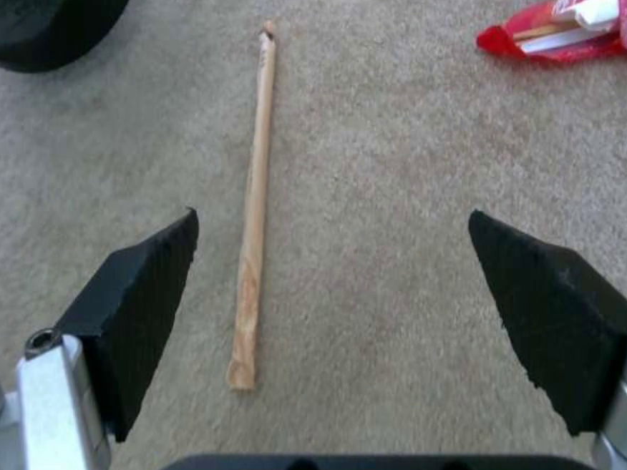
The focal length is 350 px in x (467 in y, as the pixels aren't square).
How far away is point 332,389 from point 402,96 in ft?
0.68

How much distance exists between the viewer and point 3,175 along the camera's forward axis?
1.028 ft

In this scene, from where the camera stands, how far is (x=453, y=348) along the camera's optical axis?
237 millimetres

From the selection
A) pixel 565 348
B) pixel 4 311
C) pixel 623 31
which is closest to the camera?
pixel 565 348

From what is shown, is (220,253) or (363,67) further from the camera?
(363,67)

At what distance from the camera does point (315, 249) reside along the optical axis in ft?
0.88

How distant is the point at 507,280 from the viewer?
0.11m

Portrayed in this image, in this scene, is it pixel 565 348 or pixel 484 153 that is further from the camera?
pixel 484 153

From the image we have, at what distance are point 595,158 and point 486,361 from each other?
6.59 inches

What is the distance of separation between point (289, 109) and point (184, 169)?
10.4 centimetres

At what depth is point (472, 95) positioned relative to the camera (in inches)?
12.51

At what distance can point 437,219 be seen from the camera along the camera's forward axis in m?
0.27

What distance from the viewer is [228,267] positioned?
26.7 centimetres

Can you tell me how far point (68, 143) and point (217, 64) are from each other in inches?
6.03

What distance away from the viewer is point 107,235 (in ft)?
0.93

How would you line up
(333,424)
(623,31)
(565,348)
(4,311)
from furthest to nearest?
(623,31) → (4,311) → (333,424) → (565,348)

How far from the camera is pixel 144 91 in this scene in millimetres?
342

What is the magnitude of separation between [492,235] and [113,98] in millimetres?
360

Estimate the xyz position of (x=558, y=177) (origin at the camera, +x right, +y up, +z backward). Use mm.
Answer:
(197, 35, -281)

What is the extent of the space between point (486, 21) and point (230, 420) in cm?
36.4

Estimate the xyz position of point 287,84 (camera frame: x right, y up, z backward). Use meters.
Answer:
(-0.026, 0.110, -0.335)

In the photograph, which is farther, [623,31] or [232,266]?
[623,31]

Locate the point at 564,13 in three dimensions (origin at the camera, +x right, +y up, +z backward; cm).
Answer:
(22.3, 14.8, -30.9)
